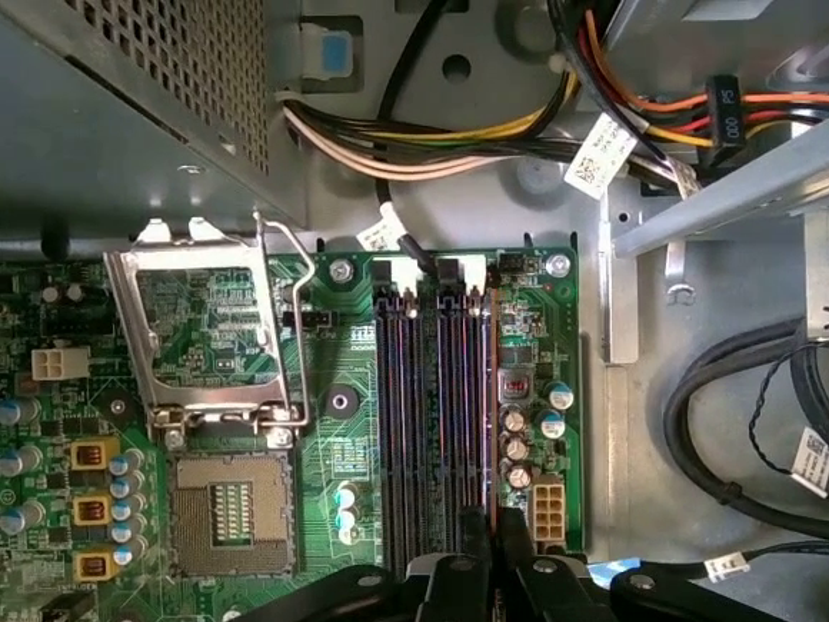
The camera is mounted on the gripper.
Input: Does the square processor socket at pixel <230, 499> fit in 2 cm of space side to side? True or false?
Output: false
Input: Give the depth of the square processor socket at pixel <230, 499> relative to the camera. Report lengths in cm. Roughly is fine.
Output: 19 cm
